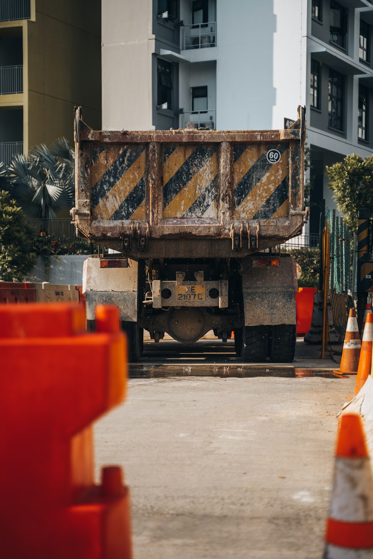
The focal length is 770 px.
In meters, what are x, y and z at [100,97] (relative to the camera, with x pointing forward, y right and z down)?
(34.19, -3.83, -8.11)

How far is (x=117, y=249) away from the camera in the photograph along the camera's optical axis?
9.96 metres

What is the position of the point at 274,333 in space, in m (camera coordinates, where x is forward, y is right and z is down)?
(10.48, 1.20, 0.74)

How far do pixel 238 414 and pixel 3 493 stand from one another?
13.3 ft

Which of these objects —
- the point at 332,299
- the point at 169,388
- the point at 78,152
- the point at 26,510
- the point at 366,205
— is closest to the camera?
the point at 26,510

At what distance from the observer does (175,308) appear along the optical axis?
35.3 feet

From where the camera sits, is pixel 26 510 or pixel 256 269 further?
pixel 256 269

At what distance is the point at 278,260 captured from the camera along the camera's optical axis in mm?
10352

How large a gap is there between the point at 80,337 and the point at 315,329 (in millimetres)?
11682

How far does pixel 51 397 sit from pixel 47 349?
15 centimetres

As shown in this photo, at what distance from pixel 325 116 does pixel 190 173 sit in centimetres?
2397

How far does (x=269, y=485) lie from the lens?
4.22m

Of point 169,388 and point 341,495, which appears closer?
point 341,495

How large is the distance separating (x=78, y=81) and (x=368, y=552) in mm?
32346

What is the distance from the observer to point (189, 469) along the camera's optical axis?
15.0ft

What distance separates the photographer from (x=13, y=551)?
249 centimetres

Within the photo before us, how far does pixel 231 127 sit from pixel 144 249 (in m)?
22.6

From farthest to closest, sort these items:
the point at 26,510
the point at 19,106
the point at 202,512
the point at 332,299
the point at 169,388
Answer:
the point at 19,106 → the point at 332,299 → the point at 169,388 → the point at 202,512 → the point at 26,510

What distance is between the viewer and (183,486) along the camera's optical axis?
4188mm

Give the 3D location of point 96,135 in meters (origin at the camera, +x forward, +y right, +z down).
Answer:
(9.61, -1.13, -1.81)

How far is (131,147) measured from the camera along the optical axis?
9.75 meters

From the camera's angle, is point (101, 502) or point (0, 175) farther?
point (0, 175)

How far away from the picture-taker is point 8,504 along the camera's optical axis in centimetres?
250
